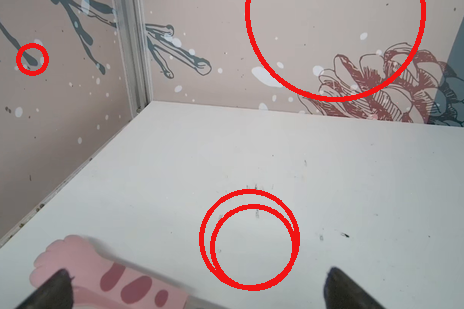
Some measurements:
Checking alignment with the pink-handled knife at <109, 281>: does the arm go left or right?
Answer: Left
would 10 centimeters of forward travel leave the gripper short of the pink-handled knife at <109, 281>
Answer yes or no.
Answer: No
